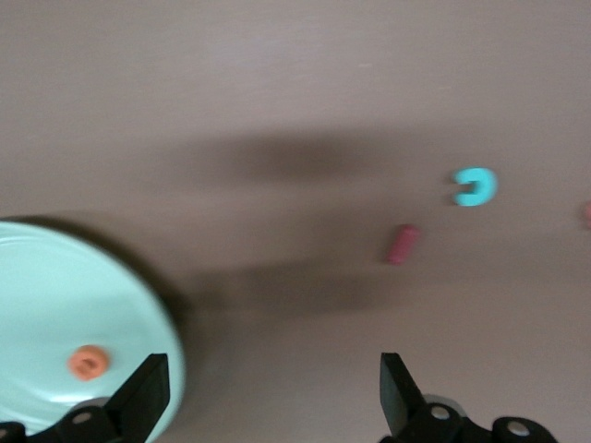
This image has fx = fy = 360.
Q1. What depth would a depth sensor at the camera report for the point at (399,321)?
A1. Around 25.9 centimeters.

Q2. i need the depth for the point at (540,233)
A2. Around 23.9 centimeters.

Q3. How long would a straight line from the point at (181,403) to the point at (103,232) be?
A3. Around 14.8 centimeters.

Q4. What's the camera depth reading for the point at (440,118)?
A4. Around 21.3 centimeters.

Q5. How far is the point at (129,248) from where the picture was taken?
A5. Around 23.5 centimeters.

